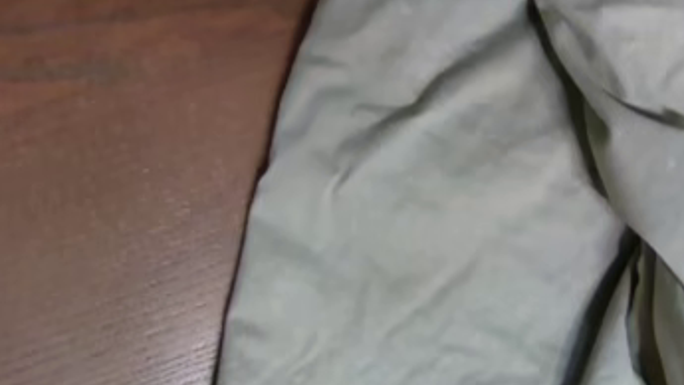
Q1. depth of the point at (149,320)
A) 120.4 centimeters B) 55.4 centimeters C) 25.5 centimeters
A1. C)

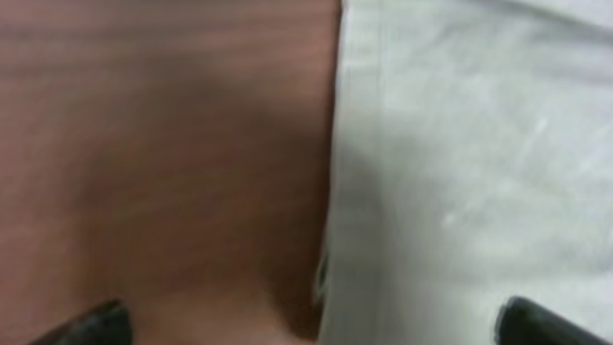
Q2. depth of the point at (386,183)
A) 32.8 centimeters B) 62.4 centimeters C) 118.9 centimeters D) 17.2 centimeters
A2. D)

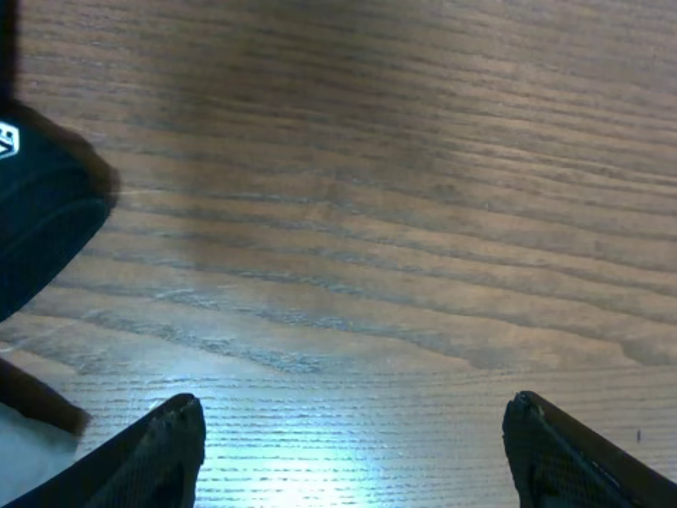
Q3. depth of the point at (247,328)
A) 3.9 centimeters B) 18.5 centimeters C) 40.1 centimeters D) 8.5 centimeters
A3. B)

